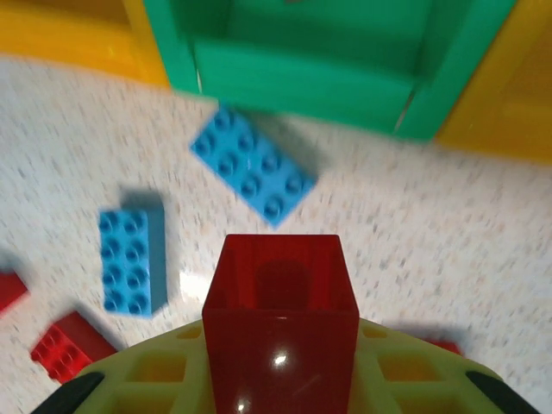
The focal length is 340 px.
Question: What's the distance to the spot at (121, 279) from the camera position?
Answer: Roughly 0.198 meters.

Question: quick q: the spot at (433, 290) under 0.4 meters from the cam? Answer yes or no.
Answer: Yes.

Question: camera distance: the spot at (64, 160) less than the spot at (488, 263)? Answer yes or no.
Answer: No.

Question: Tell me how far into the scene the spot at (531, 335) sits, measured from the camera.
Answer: Roughly 0.177 meters.

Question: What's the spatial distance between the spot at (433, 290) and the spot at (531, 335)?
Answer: Roughly 0.055 meters.

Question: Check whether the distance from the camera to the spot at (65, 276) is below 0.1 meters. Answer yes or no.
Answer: No.

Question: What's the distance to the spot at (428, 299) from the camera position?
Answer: Roughly 0.184 meters.

